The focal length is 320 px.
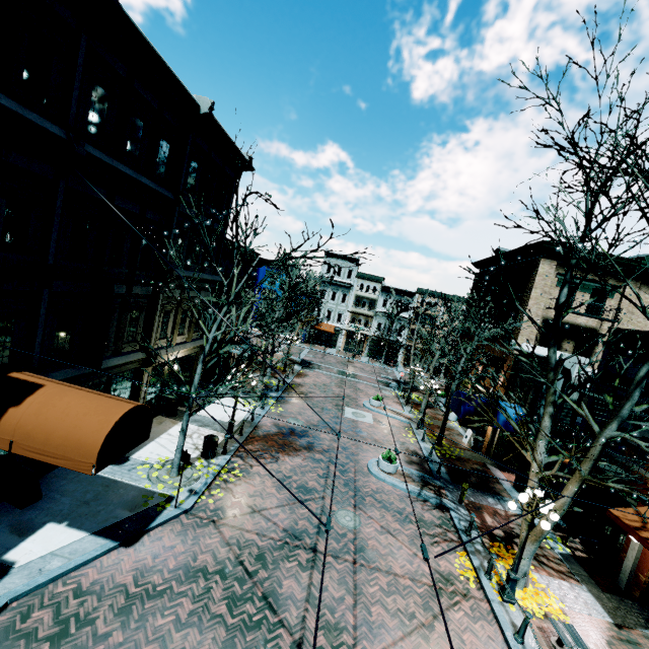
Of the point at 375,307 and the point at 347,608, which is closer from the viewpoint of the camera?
the point at 347,608

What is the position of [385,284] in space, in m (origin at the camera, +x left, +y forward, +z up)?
(-9.03, 47.75, 5.89)

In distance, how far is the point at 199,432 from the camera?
15.8 metres

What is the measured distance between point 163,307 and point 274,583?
446 inches

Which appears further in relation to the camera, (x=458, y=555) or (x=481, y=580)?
(x=458, y=555)

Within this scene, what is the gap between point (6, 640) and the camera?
642cm

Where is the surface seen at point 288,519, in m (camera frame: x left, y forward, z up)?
(1.28, 11.51, -6.92)

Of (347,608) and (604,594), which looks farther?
(604,594)

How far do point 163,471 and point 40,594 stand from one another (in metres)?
4.99

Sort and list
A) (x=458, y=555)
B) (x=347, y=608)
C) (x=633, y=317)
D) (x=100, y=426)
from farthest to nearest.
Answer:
(x=633, y=317)
(x=458, y=555)
(x=347, y=608)
(x=100, y=426)

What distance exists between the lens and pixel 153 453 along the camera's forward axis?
1324 cm

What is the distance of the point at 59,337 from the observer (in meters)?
10.1

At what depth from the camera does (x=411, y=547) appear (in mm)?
11570

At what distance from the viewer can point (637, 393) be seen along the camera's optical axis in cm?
884

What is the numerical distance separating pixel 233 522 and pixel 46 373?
292 inches

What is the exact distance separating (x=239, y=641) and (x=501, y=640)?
7.05 meters

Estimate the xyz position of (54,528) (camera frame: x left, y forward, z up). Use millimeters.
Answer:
(7398, 8883, -5593)

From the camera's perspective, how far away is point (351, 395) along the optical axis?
91.9 feet

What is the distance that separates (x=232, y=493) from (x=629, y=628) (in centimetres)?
1347

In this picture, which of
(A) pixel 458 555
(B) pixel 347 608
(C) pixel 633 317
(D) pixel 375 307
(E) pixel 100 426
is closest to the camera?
(E) pixel 100 426

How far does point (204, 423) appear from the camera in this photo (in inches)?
661

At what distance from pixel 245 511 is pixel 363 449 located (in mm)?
8543

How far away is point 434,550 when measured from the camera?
1170 centimetres
